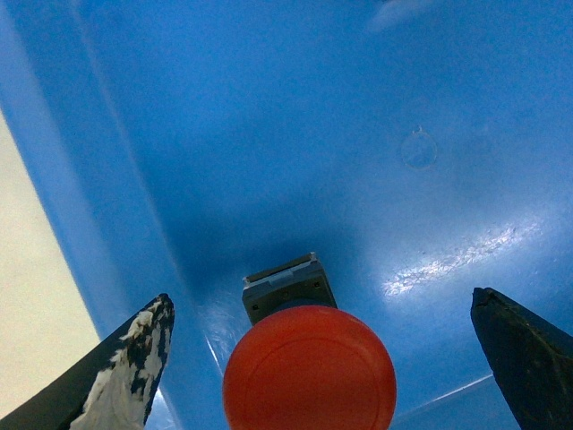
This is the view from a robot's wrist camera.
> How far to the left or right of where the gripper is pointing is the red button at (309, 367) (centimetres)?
0.6 cm left.
